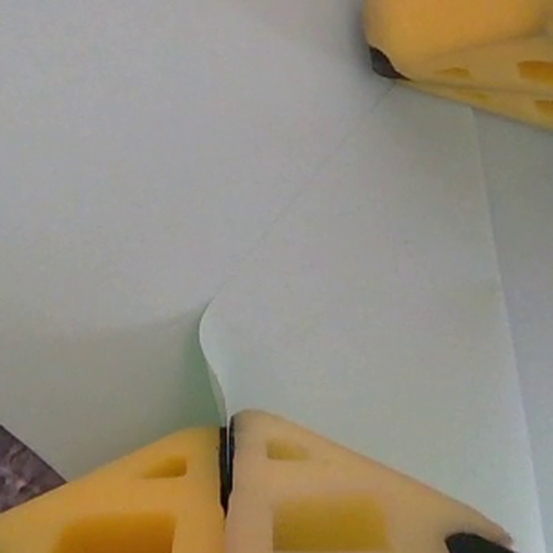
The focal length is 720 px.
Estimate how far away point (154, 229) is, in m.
0.099
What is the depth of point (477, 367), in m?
0.109
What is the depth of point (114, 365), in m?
0.094
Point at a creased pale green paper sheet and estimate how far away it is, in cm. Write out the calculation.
Location: (6, 15)
Edge pixels: (12, 429), (357, 43)
Apparent size = √((357 - 12)² + (429 - 43)²) = 518 px
Real size ≈ 7.5 cm
Distance = focal length · real size / apparent size = 720 · 7.5 / 518 = 10.4 cm
